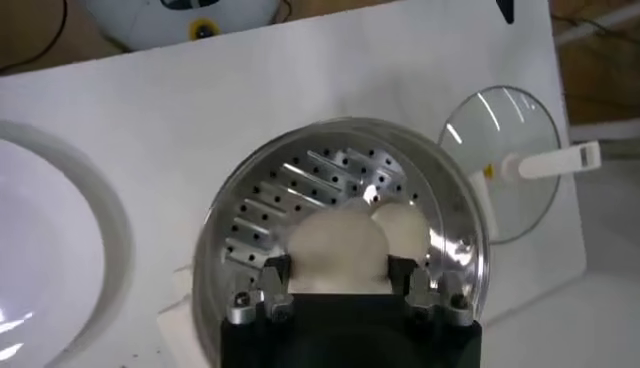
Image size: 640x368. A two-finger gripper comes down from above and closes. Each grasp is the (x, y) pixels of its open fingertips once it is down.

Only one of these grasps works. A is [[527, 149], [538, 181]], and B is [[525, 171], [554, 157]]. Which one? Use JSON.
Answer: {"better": "A", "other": "too_narrow"}

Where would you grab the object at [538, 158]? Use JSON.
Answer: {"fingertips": [[539, 146], [545, 180]]}

